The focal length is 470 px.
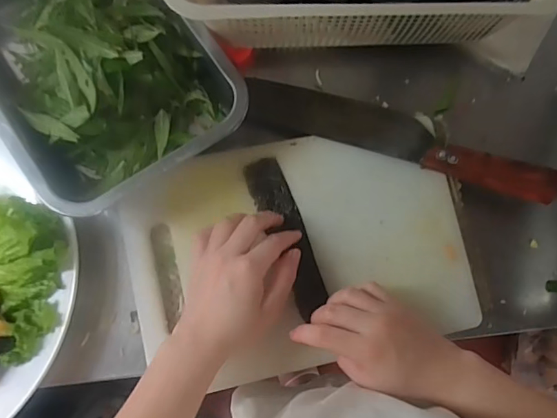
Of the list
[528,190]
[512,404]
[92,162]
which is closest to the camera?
[512,404]

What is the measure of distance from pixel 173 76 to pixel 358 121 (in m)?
0.18

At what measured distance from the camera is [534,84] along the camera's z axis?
0.51m

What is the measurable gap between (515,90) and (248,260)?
35.9 centimetres

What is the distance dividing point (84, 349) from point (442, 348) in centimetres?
31.9

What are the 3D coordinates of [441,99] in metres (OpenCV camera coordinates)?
(0.172, -0.113, 0.490)

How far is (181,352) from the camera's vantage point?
36.6 cm

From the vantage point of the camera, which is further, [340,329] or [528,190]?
[528,190]

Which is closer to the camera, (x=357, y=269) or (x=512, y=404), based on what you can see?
(x=512, y=404)

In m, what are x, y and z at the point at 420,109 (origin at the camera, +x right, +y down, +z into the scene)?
(0.150, -0.102, 0.489)

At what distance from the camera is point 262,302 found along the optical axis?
0.38 m

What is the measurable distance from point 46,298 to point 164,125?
18.2cm

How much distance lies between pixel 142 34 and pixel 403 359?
35.5 cm

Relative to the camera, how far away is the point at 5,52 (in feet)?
1.62

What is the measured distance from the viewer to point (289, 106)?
19.36 inches

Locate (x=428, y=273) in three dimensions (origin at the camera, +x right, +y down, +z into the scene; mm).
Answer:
(145, 62, 436)

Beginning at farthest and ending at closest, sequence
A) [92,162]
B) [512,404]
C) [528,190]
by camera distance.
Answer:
[92,162] > [528,190] > [512,404]

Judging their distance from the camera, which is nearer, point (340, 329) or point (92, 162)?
point (340, 329)

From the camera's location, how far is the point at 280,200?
0.46 m

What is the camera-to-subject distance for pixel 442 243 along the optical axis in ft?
1.44

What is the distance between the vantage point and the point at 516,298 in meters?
0.45

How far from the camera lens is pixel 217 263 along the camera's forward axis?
1.286 feet

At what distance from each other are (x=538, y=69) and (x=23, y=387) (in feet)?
1.92
